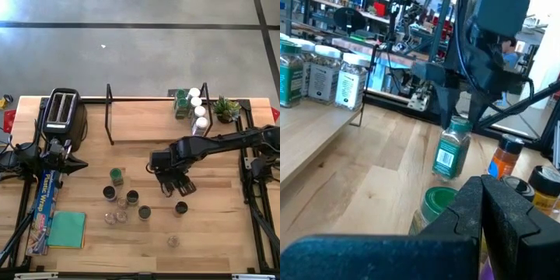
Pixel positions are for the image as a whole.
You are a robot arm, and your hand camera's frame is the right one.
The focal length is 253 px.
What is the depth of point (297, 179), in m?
0.35
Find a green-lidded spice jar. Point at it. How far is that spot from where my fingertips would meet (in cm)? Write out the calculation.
Where the fingertips would meet: at (478, 185), depth ≈ 11.0 cm
Green-lidded spice jar: at (452, 148), depth ≈ 41.7 cm
Forward = object depth - fingertip depth = 41.7 - 11.0 = 30.7 cm
Right of the fingertips ≈ -1.5 cm
Down from the fingertips ≈ -0.9 cm
Total distance = √(forward² + right² + down²) = √(30.7² + (-1.5)² + (-0.9)²) = 30.7 cm
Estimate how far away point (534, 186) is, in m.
0.34
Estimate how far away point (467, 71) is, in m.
0.36
